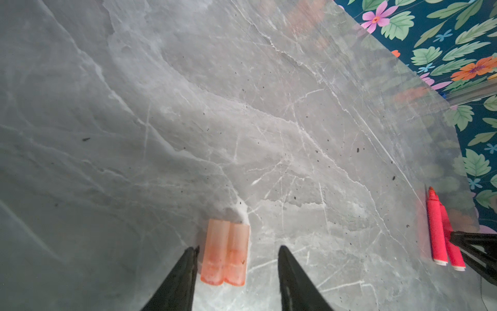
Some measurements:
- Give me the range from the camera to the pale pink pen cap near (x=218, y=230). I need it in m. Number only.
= 0.118
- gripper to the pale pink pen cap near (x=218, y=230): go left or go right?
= left
